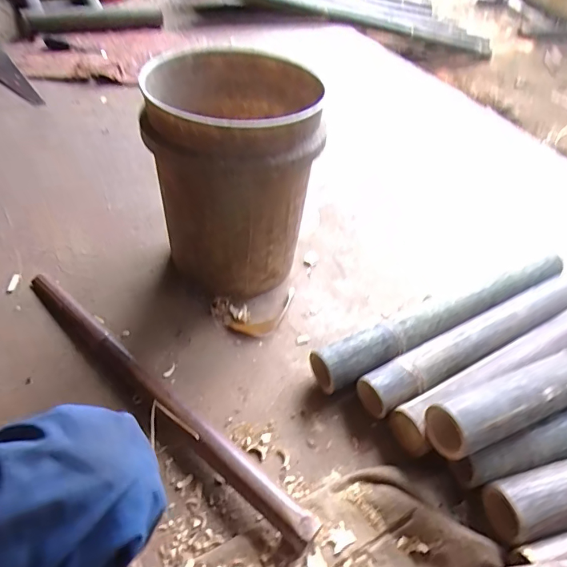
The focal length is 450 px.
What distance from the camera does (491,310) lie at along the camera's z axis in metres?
0.850

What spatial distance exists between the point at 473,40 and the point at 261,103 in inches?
76.99

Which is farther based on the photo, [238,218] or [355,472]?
[238,218]

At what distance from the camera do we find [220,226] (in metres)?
0.790

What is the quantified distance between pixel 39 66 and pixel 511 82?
201.2cm

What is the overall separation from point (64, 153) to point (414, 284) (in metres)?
1.037

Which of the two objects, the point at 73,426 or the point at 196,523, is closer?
the point at 73,426

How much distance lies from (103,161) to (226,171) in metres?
0.643

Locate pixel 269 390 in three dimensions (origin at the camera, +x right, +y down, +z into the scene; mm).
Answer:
(-24, 179, 756)

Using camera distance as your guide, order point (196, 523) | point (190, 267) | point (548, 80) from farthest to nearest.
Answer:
point (548, 80), point (190, 267), point (196, 523)

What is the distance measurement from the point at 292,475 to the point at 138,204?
0.736 meters

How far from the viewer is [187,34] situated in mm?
1594

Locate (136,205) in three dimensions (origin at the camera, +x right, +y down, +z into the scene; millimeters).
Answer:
(-355, -189, 1090)

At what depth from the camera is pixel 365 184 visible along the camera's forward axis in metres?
1.230

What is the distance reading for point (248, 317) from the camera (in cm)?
84.5

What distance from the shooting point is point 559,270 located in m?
0.947

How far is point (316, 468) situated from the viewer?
2.221 ft

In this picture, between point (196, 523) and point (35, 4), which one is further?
point (35, 4)

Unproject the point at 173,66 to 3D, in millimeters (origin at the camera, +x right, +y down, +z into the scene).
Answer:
(-172, -340, 703)

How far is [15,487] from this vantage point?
0.332 m

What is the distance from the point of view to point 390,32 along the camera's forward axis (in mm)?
2215

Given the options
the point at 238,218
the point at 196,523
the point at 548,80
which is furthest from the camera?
the point at 548,80

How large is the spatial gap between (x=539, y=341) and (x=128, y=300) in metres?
0.752
